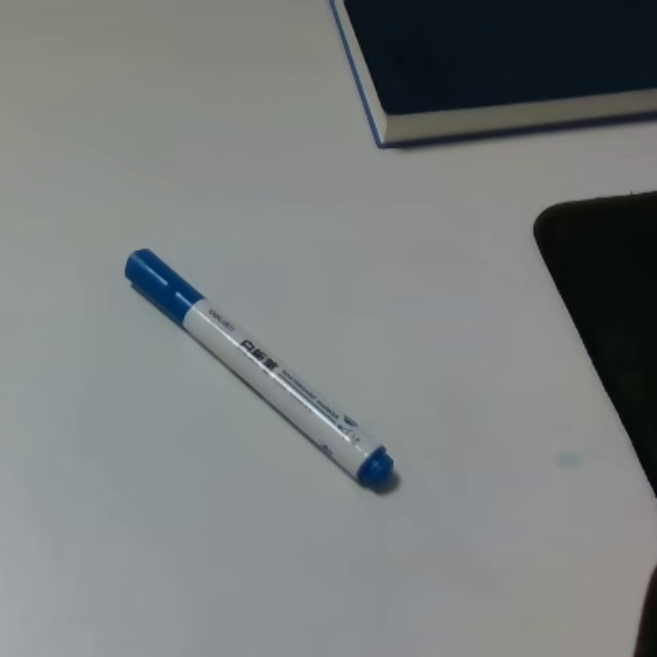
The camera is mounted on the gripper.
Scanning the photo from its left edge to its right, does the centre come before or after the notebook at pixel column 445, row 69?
before
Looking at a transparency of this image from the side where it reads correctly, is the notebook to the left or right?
right
